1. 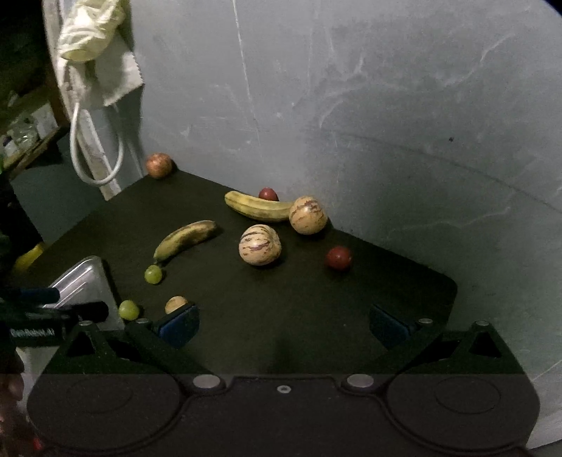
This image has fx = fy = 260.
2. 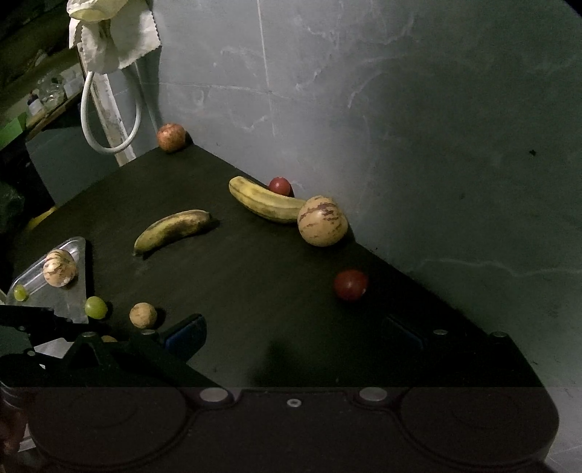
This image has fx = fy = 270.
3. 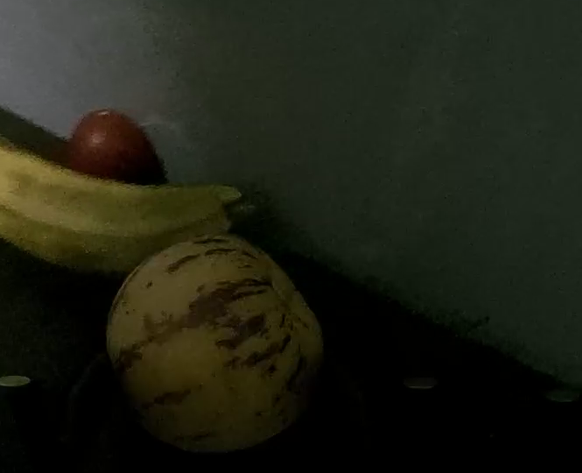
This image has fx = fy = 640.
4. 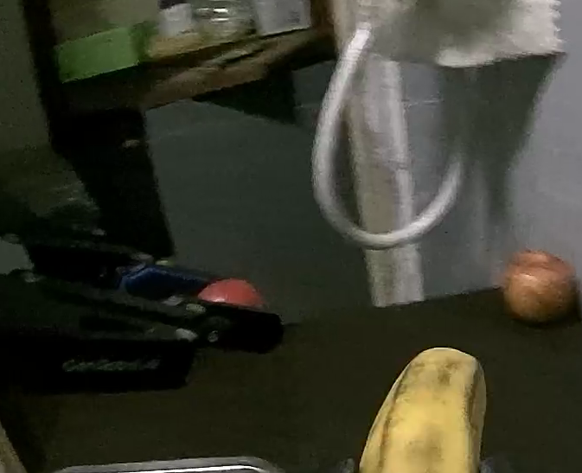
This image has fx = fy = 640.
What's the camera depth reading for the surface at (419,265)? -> 35.1 inches
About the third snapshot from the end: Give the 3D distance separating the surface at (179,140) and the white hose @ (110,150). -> 10.9 inches
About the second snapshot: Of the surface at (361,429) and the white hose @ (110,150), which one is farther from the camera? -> the white hose @ (110,150)
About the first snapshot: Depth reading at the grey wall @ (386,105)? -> 8.9 inches
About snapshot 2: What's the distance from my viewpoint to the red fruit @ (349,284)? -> 9.3 inches
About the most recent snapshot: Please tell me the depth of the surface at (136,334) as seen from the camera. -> 8.0 inches
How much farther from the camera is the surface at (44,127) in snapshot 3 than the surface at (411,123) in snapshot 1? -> 2.3 inches
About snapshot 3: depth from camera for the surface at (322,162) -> 7.5 inches
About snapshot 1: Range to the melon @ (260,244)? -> 11.9 inches
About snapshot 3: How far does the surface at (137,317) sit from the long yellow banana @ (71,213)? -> 3.3 inches
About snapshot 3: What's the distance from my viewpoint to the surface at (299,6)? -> 6.1 inches
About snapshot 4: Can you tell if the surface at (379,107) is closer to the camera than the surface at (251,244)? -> yes
